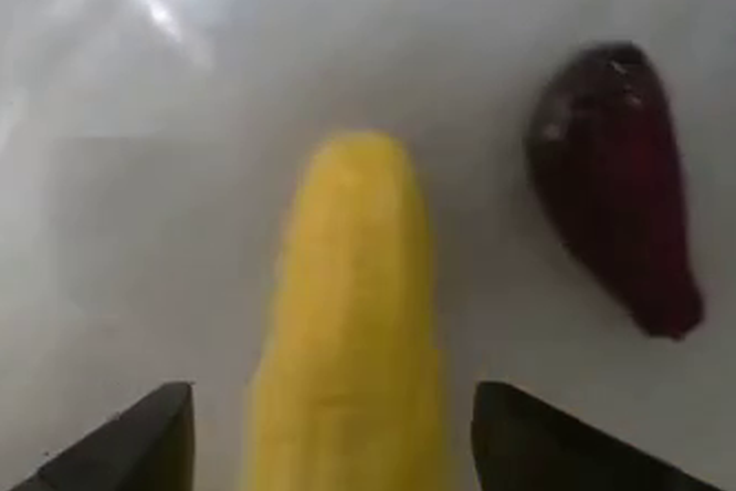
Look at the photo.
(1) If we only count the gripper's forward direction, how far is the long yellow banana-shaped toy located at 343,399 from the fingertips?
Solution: About 0.9 cm along the axis.
